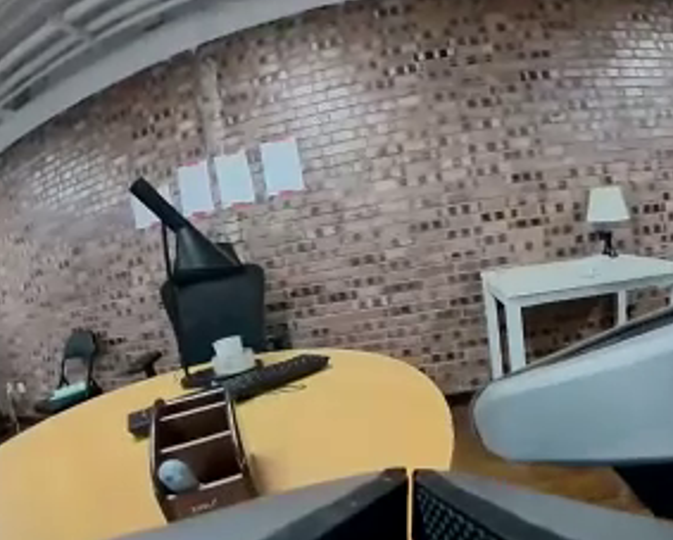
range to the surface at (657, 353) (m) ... 0.061
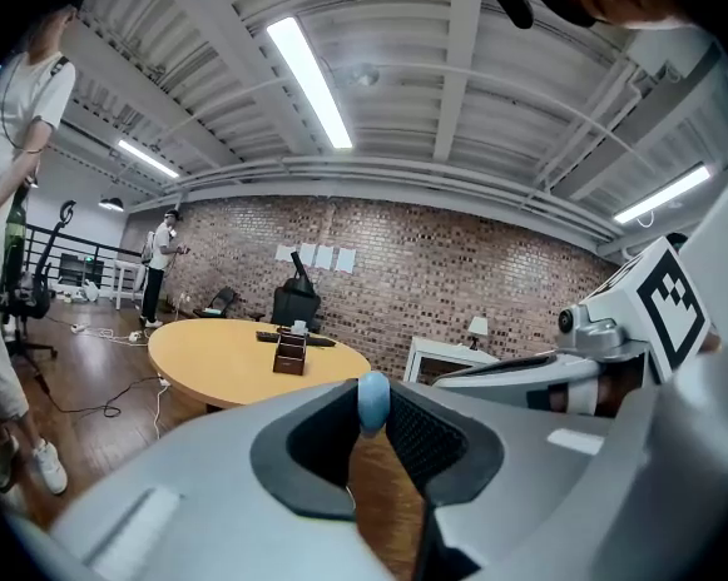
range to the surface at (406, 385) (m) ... 0.100
